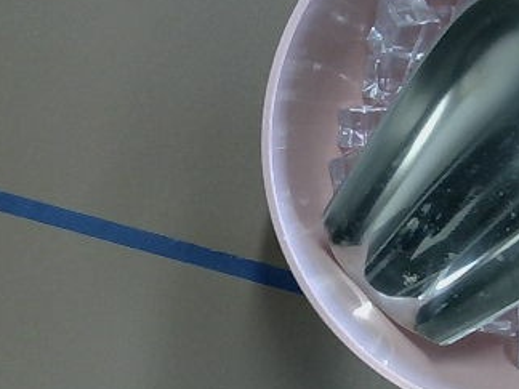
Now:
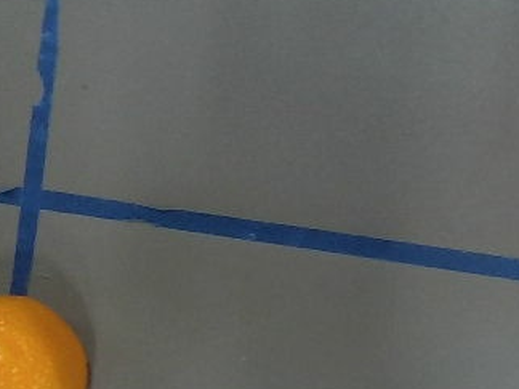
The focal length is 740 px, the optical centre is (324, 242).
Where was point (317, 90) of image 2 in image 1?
[60, 72]
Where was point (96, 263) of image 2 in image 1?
out of view
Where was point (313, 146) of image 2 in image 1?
[49, 124]
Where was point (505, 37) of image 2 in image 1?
[234, 45]
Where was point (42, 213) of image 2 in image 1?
out of view
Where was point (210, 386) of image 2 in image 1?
out of view
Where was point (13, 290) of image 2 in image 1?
out of view
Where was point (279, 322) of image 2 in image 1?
out of view
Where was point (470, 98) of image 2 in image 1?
[196, 97]
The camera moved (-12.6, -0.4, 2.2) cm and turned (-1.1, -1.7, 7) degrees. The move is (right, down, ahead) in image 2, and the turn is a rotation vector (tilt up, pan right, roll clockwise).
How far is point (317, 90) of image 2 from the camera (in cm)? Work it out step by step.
Same point in image 1: (60, 72)
Lens distortion: small
Corrected for the turn = (60, 72) rotated by (1.1, 1.7, -7) degrees = (64, 91)
Parallax in x = 64 - 317 = -253 px
Pixels from centre = 64 - 324 = -260 px
Depth = (focal length × move right - pixels from centre × move ahead) / parallax = (740 × (-12.6) - (-260) × 2.2) / (-253) = (-9324 - (-572)) / (-253) = -8752 / (-253) = 34.6 cm
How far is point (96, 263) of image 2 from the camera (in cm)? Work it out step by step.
Same point in image 1: out of view, so can't triangulate
Depth ≈ 36.3 cm
